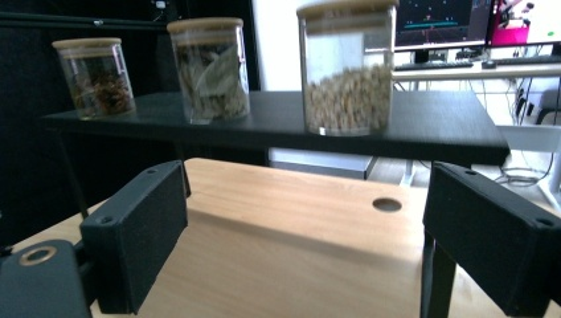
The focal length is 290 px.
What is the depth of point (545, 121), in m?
2.58
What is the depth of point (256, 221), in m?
0.49
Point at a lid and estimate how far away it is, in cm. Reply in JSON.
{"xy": [211, 23], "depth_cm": 23.3}
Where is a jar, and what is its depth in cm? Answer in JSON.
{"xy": [345, 28], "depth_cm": 18.1}
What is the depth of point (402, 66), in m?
1.66
